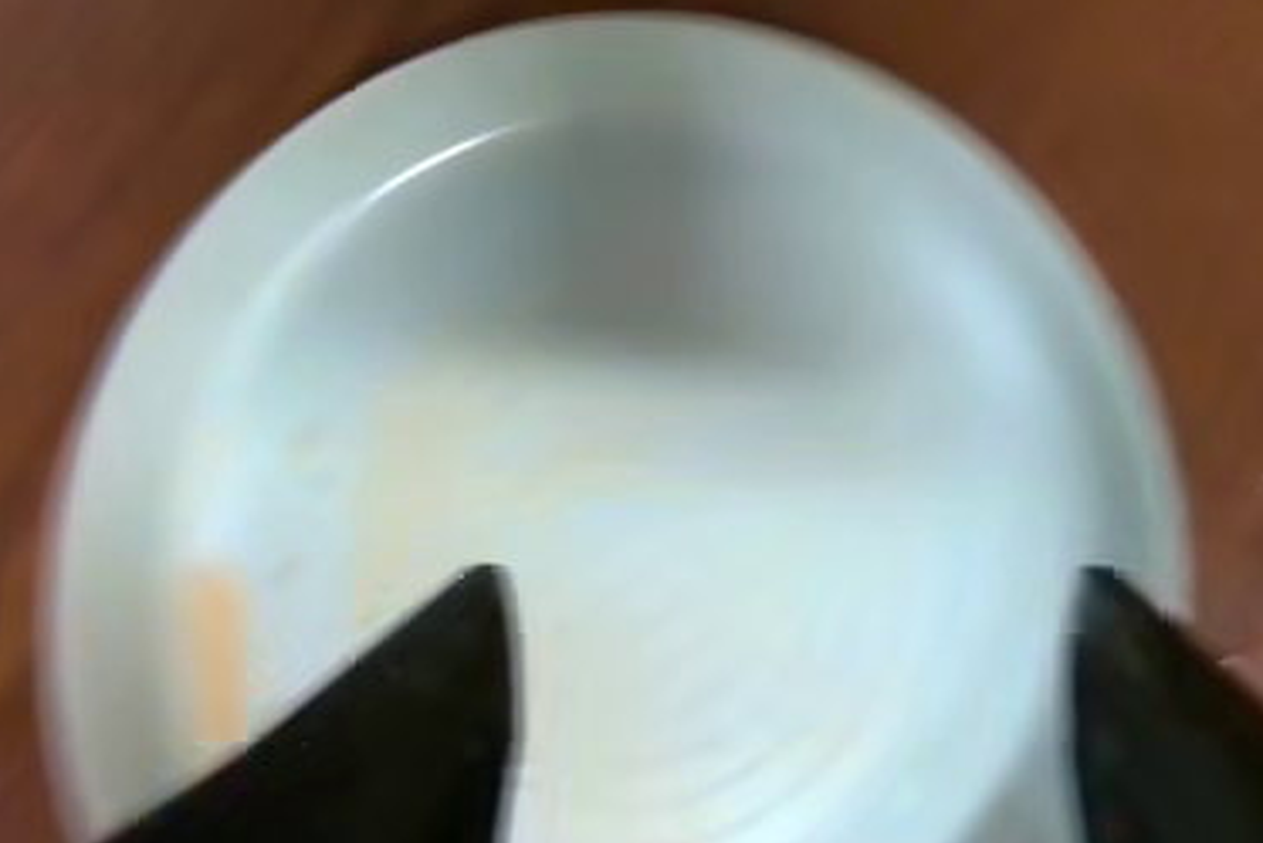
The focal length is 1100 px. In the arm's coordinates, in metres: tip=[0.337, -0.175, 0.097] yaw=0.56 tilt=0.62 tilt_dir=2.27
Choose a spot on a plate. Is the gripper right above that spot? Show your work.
Plate: at (628, 319)
Going straight down, the gripper lands at: (838, 566)
Error right in the image ≈ -0.038 m
Error up in the image ≈ 0.044 m
Image right, in the arm's axes = (cos(yaw), sin(yaw)) = (cos(0.56), sin(0.56)) = (0.847, 0.531)
Image up, in the arm's axes = (-sin(yaw), cos(yaw)) = (-0.531, 0.847)
Move = error right × image right + error up × image up = -0.038 × (0.847, 0.531) + 0.044 × (-0.531, 0.847) = (-0.056, 0.017) m
Goal = tip + move = (0.337, -0.175) + (-0.056, 0.017) = (0.281, -0.158) m
Length of the move = √((-0.056)² + 0.017²) = 0.059 m
Lined up (within 0.02 m)? 0.059 ≥ 0.02, so no
